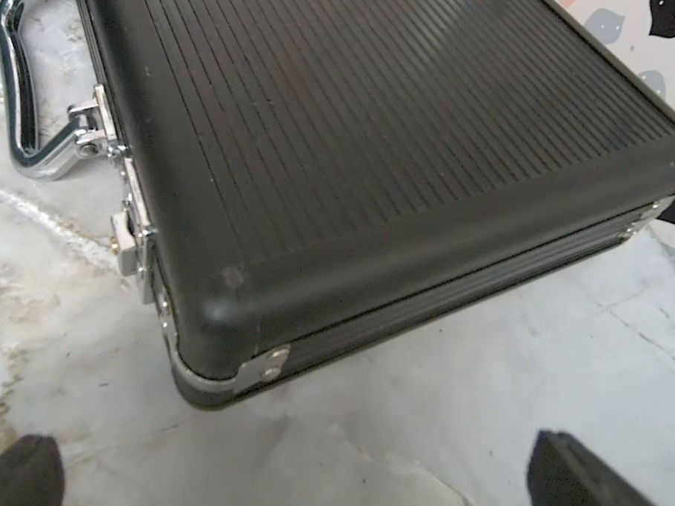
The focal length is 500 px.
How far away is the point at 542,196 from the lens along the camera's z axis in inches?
6.12

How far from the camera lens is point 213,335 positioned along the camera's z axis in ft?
0.373

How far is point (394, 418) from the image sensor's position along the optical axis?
17.9cm

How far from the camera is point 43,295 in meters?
0.163

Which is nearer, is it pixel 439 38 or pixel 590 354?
pixel 439 38

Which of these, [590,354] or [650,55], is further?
[650,55]

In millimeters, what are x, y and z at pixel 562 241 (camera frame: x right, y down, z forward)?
(73, -5, 171)

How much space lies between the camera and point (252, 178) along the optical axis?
130 millimetres

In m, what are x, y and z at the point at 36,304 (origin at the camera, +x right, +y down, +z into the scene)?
(-0.100, 0.015, 0.161)

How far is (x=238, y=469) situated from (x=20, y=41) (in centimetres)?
19.7

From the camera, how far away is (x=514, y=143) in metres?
0.165

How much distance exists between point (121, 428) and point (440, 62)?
0.155m

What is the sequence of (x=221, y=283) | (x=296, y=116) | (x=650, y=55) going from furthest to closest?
1. (x=650, y=55)
2. (x=296, y=116)
3. (x=221, y=283)

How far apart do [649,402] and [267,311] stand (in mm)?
171

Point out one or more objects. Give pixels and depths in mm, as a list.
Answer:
- flat black ribbed briefcase (337, 41): 169 mm

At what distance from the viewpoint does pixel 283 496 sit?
15.7 cm

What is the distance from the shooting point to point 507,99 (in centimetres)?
17.8

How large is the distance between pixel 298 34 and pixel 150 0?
0.170 feet
